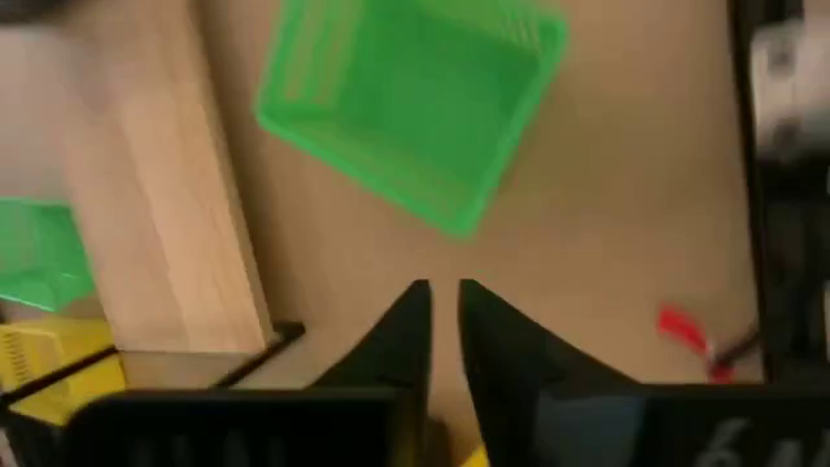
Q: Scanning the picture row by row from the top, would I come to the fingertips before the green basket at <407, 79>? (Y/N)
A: N
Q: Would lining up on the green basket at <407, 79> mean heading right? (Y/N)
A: N
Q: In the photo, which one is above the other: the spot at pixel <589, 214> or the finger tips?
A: the spot at pixel <589, 214>
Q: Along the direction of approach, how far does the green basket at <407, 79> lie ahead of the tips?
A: 0.176 m
